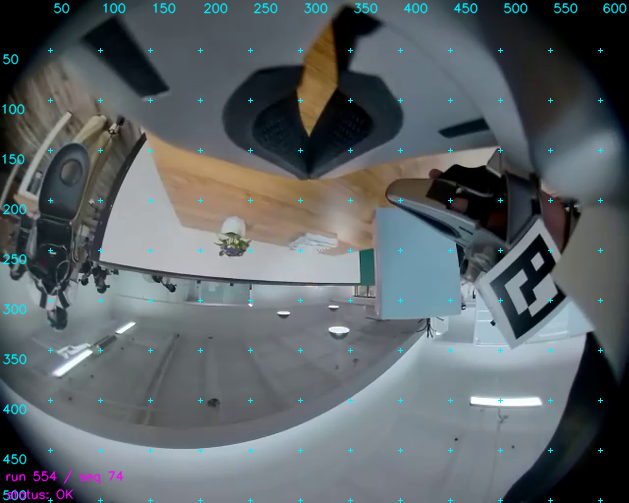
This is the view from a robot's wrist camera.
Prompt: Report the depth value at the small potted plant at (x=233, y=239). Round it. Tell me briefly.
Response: Roughly 49 centimeters from the viewpoint.

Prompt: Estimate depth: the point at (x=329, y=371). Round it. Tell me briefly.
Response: The camera is 337 centimeters from the point at (x=329, y=371).

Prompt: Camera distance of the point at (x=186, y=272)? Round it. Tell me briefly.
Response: It's about 59 centimeters away.

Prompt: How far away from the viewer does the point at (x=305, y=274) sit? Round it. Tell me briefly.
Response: 98 centimeters, roughly.

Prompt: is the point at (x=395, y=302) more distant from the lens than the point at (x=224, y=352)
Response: Nope

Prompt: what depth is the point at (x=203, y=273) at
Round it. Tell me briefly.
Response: The camera is 64 centimeters from the point at (x=203, y=273).

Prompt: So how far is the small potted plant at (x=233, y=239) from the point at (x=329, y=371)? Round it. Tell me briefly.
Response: That's roughly 445 centimeters.

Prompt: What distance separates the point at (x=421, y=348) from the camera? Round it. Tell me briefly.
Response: That's 244 centimeters.

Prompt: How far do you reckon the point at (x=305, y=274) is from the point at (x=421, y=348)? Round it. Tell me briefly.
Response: Somewhere around 347 centimeters.

